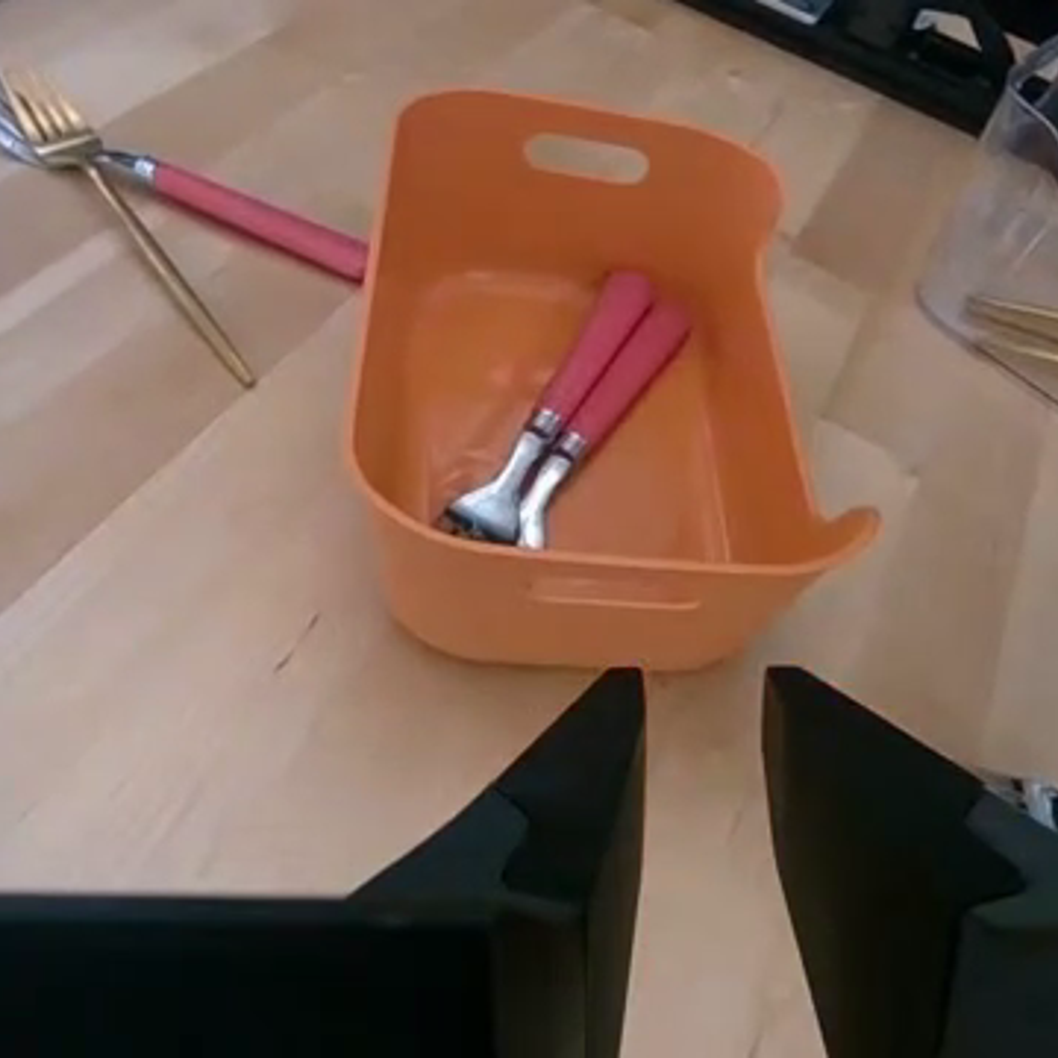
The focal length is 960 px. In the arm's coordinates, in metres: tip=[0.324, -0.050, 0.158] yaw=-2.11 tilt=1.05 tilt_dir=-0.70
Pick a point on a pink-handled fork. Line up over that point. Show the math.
Pink-handled fork: at (265, 218)
Spot straight below the gripper: (482, 1024)
Offset right in the picture ≈ -0.114 m
Offset up in the picture ≈ 0.285 m
Picture right, in the arm's axes = (cos(yaw), sin(yaw)) = (cos(-2.11), sin(-2.11)) = (-0.513, -0.858)
Picture up, in the arm's axes = (-sin(yaw), cos(yaw)) = (0.858, -0.513)
Move = offset right · picture right + offset up · picture up = -0.114 · (-0.513, -0.858) + 0.285 · (0.858, -0.513) = (0.303, -0.048) m
Goal = tip + move = (0.324, -0.050) + (0.303, -0.048) = (0.627, -0.098) m
Length of the move = √(0.303² + (-0.048)²) = 0.307 m
Lined up to begin with (within 0.02 m)? 0.307 ≥ 0.02, so no
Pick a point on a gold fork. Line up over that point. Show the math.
Gold fork: at (171, 277)
Spot straight below the gripper: (482, 1024)
Offset right in the picture ≈ -0.140 m
Offset up in the picture ≈ 0.250 m
Picture right, in the arm's axes = (cos(yaw), sin(yaw)) = (cos(-2.11), sin(-2.11)) = (-0.513, -0.858)
Picture up, in the arm's axes = (-sin(yaw), cos(yaw)) = (0.858, -0.513)
Move = offset right · picture right + offset up · picture up = -0.140 · (-0.513, -0.858) + 0.250 · (0.858, -0.513) = (0.286, -0.008) m
Goal = tip + move = (0.324, -0.050) + (0.286, -0.008) = (0.610, -0.058) m
Length of the move = √(0.286² + (-0.008)²) = 0.286 m
Lined up to begin with (within 0.02 m)? 0.286 ≥ 0.02, so no
